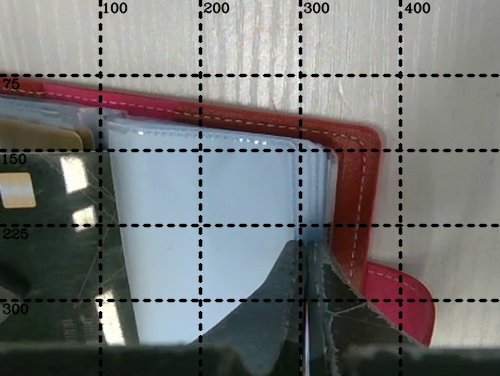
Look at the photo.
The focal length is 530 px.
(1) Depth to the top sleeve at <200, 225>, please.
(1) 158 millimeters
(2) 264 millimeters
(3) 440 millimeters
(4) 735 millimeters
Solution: 1
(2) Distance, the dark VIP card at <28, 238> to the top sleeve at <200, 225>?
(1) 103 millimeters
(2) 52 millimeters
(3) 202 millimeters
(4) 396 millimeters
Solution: 2
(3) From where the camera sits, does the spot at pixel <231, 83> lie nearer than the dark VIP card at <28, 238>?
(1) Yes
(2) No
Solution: 1
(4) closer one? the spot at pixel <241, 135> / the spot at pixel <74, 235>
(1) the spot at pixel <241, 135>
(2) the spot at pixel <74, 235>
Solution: 1
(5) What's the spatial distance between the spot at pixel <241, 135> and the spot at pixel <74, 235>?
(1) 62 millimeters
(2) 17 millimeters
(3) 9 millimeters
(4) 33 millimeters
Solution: 1
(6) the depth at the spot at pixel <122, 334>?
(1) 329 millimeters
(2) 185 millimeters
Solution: 2
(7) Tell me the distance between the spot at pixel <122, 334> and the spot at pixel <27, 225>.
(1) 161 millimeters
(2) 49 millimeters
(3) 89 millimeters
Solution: 2
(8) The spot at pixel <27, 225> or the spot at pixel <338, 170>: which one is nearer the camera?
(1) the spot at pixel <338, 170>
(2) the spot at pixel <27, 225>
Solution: 1
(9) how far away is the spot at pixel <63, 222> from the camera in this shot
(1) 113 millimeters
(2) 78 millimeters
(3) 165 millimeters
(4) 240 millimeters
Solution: 3
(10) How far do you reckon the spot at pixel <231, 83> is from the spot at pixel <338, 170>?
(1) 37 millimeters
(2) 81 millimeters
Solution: 1
